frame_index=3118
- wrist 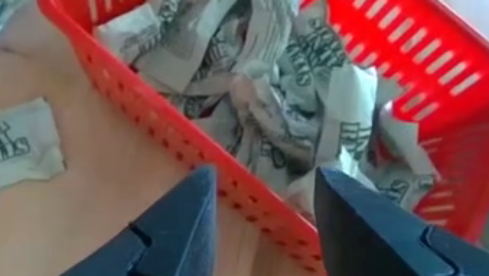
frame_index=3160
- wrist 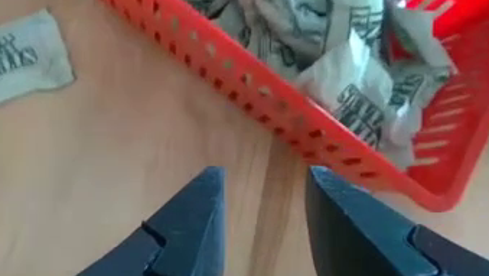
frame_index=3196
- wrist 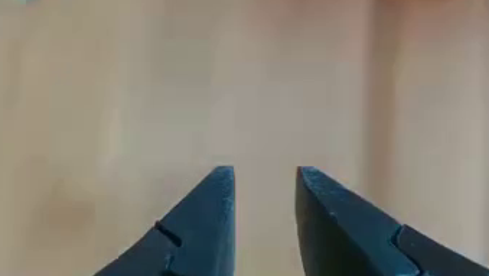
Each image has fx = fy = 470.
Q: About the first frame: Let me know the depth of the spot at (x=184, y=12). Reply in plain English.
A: Measured from the camera, the spot at (x=184, y=12) is 182 millimetres away.
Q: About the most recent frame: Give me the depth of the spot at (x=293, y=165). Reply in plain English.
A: Relative to the camera, the spot at (x=293, y=165) sits at a depth of 155 millimetres.
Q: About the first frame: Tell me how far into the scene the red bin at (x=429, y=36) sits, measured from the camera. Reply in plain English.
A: The camera sees the red bin at (x=429, y=36) at a depth of 187 millimetres.
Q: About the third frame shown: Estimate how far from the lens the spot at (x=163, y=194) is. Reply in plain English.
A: The z-distance from the camera to the spot at (x=163, y=194) is 150 millimetres.
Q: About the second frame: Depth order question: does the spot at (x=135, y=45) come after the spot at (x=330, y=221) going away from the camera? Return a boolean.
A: True
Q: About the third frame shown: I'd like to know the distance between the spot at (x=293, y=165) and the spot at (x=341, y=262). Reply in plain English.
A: The spot at (x=293, y=165) and the spot at (x=341, y=262) are 75 millimetres apart.
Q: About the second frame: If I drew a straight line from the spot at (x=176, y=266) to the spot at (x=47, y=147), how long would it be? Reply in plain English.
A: A straight line from the spot at (x=176, y=266) to the spot at (x=47, y=147) would be 114 millimetres long.
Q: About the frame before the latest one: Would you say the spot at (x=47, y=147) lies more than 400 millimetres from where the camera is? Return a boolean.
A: False
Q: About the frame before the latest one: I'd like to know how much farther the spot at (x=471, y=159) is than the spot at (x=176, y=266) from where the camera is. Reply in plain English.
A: From the camera, the spot at (x=471, y=159) is more distant than the spot at (x=176, y=266) by 76 millimetres.
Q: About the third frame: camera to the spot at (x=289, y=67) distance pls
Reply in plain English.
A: Looking through the camera, the spot at (x=289, y=67) is about 159 millimetres away.
